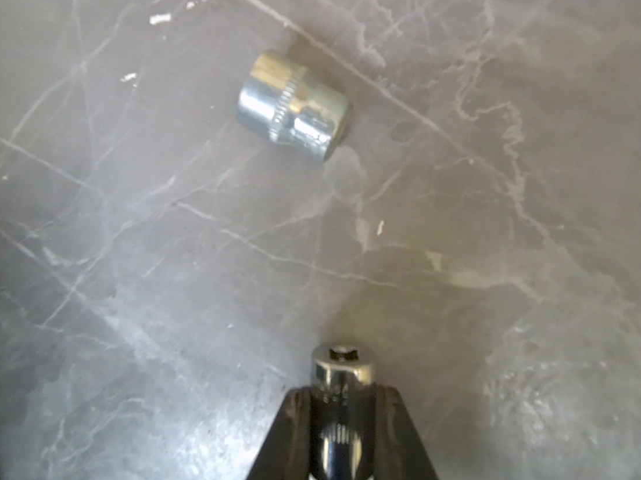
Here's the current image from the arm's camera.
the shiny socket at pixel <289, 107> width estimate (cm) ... 1.7
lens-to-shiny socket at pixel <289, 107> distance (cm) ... 8.8
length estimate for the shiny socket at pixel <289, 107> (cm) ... 2.4
